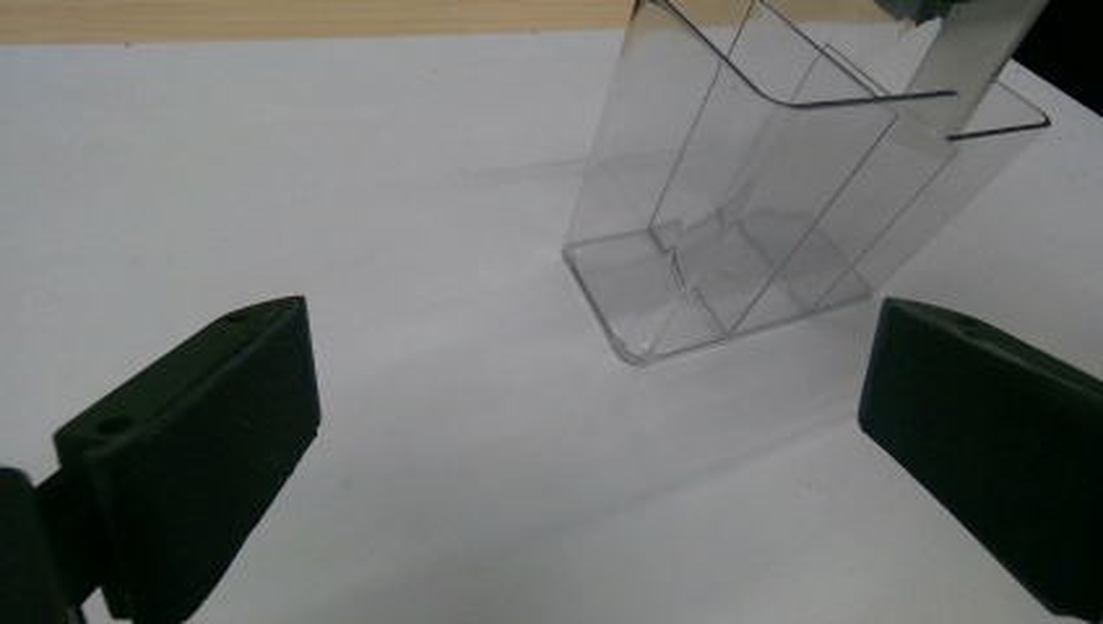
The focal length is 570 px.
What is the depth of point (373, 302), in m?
0.187
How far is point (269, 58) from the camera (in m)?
0.263
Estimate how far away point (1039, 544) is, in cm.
6.6
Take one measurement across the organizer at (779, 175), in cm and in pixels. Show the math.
Real size ≈ 13.3 cm
Edges: (585, 181), (982, 186)
Size in pixels = √((982 − 585)² + (186 − 181)²) = 397 px
